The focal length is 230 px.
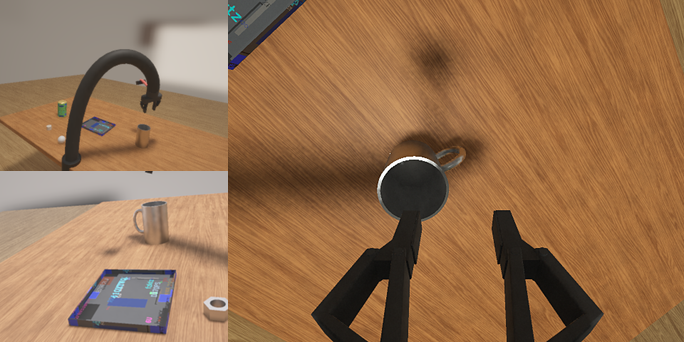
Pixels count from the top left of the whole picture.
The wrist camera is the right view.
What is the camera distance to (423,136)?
34.4 centimetres

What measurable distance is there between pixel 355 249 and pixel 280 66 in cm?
28.0

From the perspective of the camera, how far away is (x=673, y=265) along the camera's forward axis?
21.05 inches

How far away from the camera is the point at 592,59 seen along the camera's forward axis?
36.0 centimetres

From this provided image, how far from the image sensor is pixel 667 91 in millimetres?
402

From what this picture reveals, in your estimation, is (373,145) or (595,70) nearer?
(373,145)

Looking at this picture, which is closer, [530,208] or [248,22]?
[248,22]

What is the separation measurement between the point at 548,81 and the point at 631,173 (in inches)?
9.95

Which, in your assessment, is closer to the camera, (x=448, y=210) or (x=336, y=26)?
(x=336, y=26)

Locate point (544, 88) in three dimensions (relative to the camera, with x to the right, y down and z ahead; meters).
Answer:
(0.138, -0.129, 0.358)

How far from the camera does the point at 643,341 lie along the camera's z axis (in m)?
1.758

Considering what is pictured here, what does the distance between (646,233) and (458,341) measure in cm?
45.8

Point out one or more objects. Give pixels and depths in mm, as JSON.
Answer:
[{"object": "mug", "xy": [416, 179], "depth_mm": 356}]

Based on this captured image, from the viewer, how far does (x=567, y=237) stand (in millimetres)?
451

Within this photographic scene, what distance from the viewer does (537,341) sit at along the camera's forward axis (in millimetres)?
519

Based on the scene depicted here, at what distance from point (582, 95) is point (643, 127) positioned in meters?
0.146

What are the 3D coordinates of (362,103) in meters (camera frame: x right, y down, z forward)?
(-0.130, -0.093, 0.315)

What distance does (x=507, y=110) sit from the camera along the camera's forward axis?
357mm
